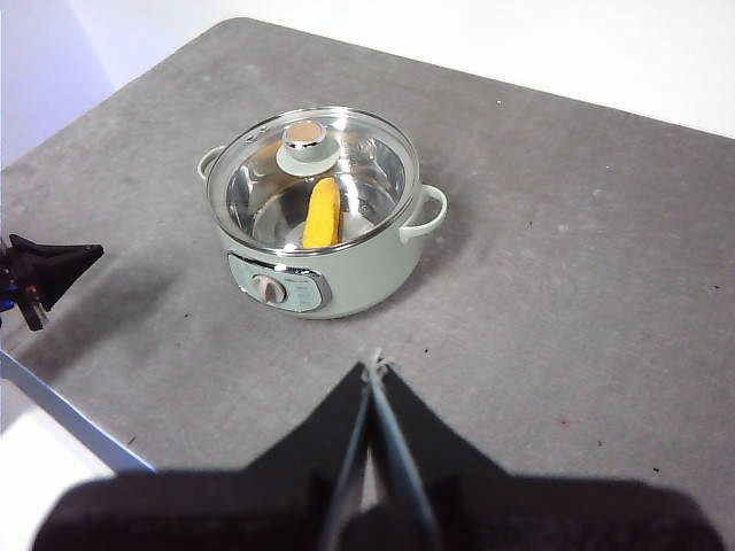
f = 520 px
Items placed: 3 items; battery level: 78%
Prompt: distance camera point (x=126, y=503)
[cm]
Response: Approx. 5.3 centimetres

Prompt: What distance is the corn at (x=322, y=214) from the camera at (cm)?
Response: Approx. 61.5 centimetres

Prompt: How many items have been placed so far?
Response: 3 items

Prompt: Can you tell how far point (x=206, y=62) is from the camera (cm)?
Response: Approx. 98.1 centimetres

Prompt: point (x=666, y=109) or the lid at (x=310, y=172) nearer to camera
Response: The lid at (x=310, y=172)

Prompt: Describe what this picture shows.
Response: A pale green electric pot with a clear lid and a yellow item inside sits on a grey surface, with a dark gripper in the foreground and part of another at the left edge.

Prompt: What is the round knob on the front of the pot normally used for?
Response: It is turned to switch the pot on or off or change its heat setting.

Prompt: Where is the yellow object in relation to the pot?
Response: The yellow object is inside the pot.

